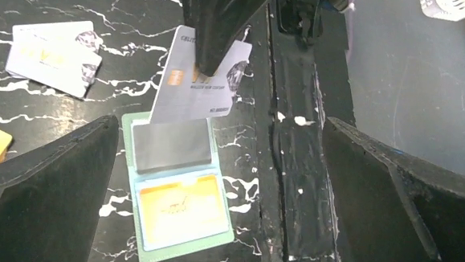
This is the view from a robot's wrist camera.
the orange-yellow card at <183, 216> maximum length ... 9 cm.
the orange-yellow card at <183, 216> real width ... 6 cm.
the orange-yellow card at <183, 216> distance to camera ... 37 cm.
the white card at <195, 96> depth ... 21 cm.
